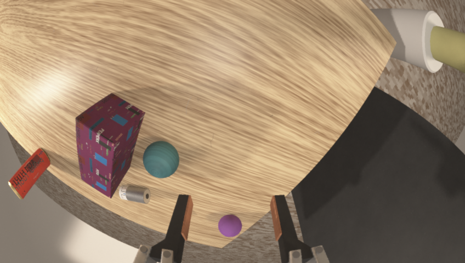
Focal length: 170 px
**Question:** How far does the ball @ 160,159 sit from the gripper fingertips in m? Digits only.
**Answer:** 0.087

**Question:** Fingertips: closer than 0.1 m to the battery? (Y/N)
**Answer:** N.

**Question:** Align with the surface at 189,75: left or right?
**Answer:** left

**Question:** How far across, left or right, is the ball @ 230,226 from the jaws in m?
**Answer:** left: 0.003

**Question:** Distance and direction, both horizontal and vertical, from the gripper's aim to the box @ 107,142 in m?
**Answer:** left: 0.106, up: 0.036

